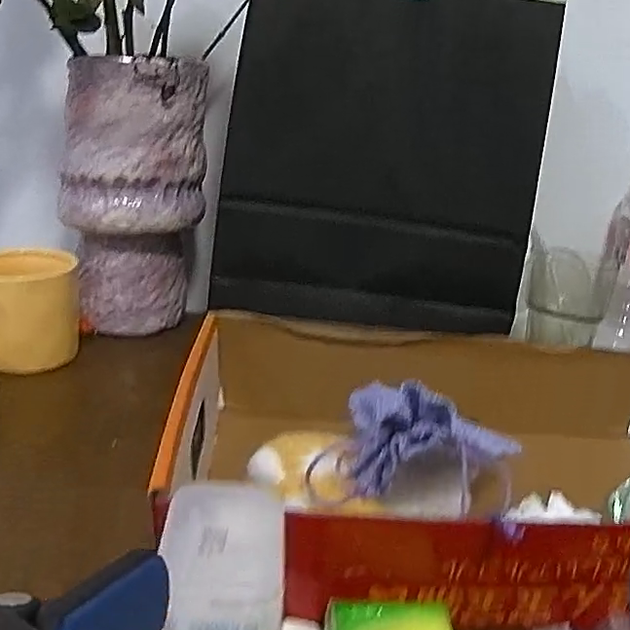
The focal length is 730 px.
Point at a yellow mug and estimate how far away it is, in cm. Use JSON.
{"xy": [13, 318], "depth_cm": 48.3}
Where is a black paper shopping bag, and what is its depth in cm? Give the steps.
Position in the image: (386, 134)
Edges: (228, 132), (538, 174)
Span in pixels = sqrt((538 - 228)^2 + (174 - 132)^2) = 313 px
Real span: about 24.8 cm
Depth = focal length * real span / span in pixels = 730 * 24.8 / 313 = 57.8 cm
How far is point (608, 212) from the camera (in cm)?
69.1
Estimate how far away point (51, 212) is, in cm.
66.6
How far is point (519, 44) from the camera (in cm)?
52.4
